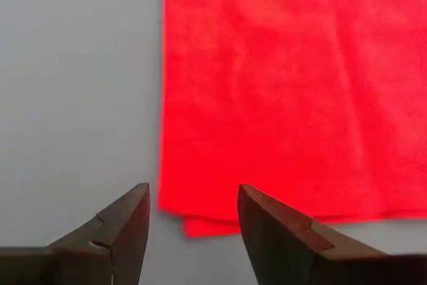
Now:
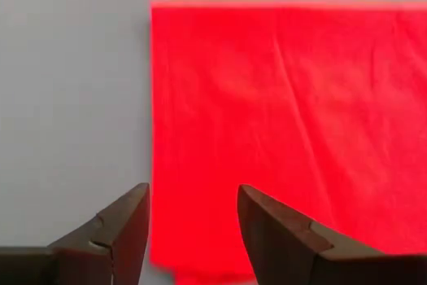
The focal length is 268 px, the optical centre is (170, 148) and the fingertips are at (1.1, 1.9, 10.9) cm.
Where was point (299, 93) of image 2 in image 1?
[343, 18]
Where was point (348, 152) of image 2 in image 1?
[394, 92]
